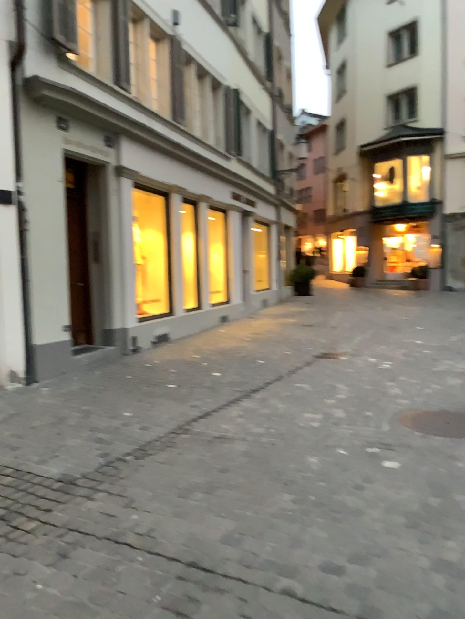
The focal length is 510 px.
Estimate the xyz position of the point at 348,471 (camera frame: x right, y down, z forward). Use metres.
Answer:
(0.71, 1.03, 3.11)

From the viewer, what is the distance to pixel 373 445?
3.53 metres

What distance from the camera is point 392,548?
2.28m

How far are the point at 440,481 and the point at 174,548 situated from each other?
160 cm

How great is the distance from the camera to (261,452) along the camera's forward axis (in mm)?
3490

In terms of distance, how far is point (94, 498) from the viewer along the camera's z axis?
2.91 meters

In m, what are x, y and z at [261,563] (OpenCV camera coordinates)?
(0.13, 1.13, 2.21)

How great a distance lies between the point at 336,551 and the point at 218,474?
1.04 metres

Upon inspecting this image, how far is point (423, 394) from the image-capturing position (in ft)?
15.4

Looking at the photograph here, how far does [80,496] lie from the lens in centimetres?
295

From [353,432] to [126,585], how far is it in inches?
85.8

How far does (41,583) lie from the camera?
2.12m

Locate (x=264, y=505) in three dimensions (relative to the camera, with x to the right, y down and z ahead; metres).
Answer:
(0.17, 1.08, 2.71)

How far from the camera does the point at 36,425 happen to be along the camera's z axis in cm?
426

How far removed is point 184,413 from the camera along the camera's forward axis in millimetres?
4535
